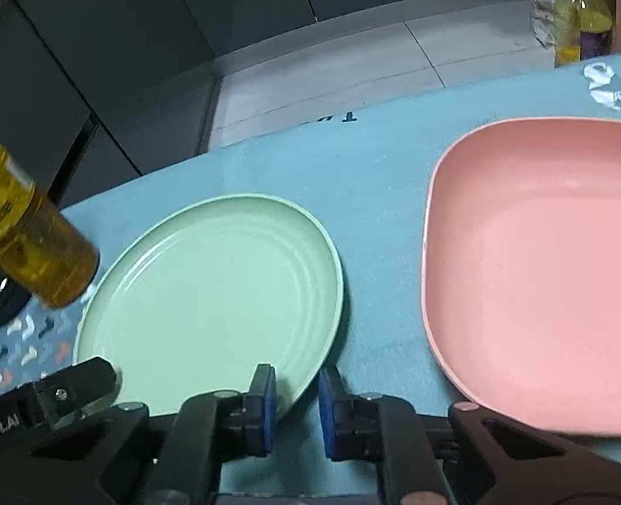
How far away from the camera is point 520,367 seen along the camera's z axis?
0.468 ft

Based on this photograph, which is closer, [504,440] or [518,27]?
[504,440]

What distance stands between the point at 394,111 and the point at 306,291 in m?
0.138

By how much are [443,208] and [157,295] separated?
133mm

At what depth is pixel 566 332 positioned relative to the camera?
0.143 metres

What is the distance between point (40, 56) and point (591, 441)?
2.605 feet

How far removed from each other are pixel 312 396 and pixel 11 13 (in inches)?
28.33

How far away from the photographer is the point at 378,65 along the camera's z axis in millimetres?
1236

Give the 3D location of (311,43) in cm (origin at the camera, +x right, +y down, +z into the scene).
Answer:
(0.7, -72.6, 140.6)

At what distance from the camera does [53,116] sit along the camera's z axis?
58.8 centimetres

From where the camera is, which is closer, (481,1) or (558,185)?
(558,185)

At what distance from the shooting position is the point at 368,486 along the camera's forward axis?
0.443ft

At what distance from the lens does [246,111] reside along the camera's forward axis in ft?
4.260

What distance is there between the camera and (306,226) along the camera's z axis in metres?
0.186

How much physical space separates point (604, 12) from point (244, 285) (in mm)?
1058

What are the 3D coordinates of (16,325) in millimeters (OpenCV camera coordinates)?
(-204, 49, 252)

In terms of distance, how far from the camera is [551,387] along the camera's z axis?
13.4 cm

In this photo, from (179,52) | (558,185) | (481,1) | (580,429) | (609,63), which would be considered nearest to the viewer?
(580,429)

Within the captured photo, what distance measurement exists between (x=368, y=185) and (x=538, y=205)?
0.086 meters

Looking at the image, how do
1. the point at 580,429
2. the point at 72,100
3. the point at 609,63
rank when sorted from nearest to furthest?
1. the point at 580,429
2. the point at 609,63
3. the point at 72,100

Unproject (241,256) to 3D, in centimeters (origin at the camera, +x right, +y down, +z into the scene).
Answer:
(-3.1, 0.2, 19.4)

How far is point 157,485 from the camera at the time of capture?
58mm

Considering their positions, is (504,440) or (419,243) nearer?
(504,440)
